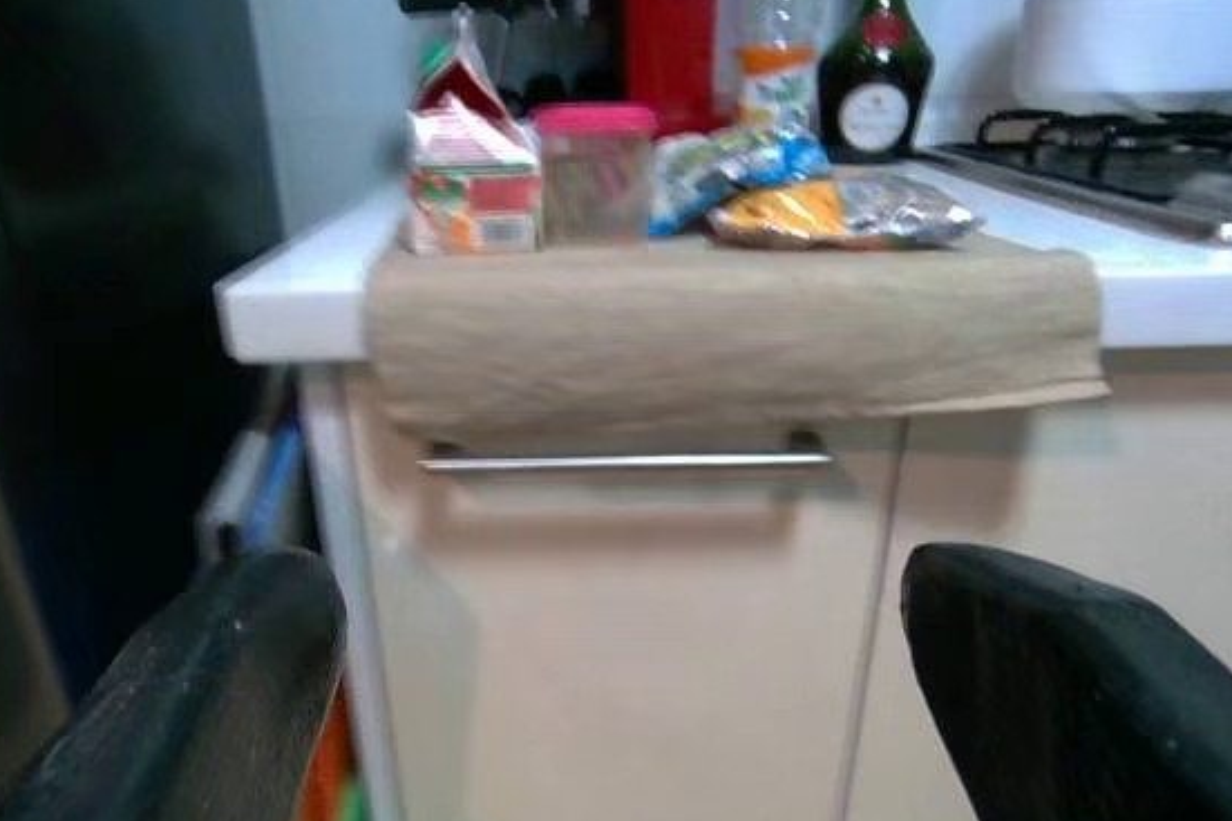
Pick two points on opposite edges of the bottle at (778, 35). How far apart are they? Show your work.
Actual size ≈ 4.8 cm
Opposite edges: (741, 35), (817, 37)
Size in the image = √((817 − 741)² + (37 − 35)²) = 76 px
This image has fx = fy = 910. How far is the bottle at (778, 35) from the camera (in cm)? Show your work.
Depth = focal length × actual size / size in the image = 910 × 4.8 / 76 = 57.5 cm
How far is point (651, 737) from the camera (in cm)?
54.7
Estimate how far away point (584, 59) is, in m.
0.822
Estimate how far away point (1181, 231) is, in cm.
46.9
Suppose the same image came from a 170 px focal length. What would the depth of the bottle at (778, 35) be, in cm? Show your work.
Depth = focal length × actual size / size in the image = 170 × 4.8 / 76 = 10.7 cm
